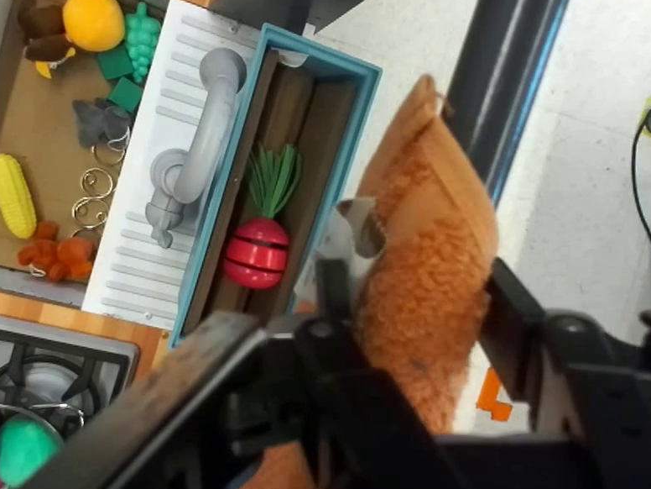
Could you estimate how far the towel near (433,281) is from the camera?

15.0 centimetres

